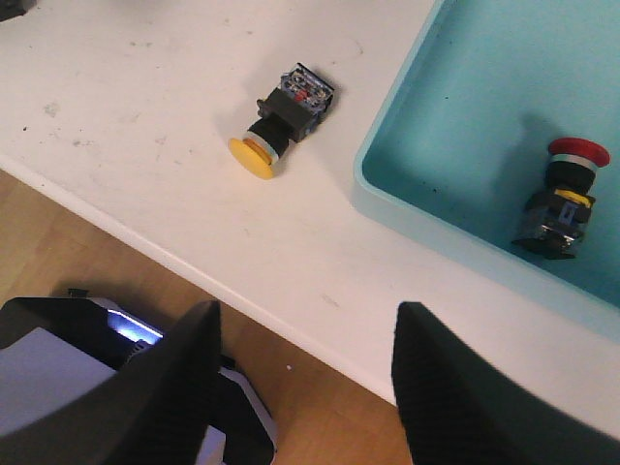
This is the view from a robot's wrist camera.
What is the true length of the yellow button at (250, 157), not its size in pixels in inches?
Probably 1.4 in.
I'd like the distance from the camera to the yellow button at (250, 157). Answer in inches.
12.3 in.
